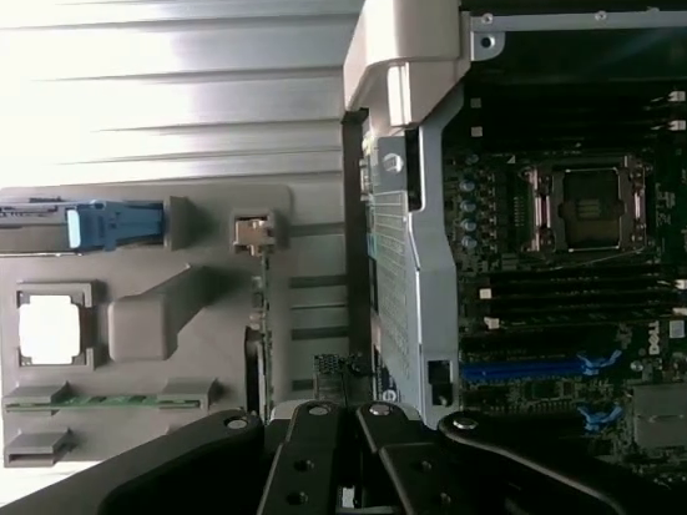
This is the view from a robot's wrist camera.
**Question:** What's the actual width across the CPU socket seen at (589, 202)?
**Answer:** 8.5 cm

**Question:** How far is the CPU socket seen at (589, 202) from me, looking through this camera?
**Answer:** 36.0 cm

